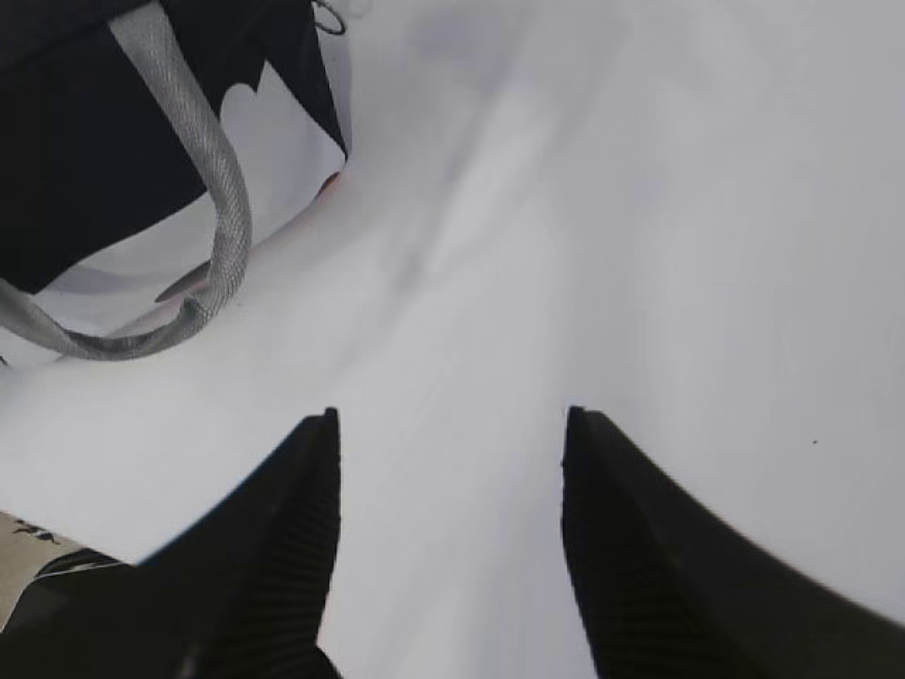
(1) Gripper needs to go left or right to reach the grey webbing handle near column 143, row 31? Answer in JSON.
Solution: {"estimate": "left"}
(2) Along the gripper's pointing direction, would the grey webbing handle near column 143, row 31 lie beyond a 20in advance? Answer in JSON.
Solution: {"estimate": false}
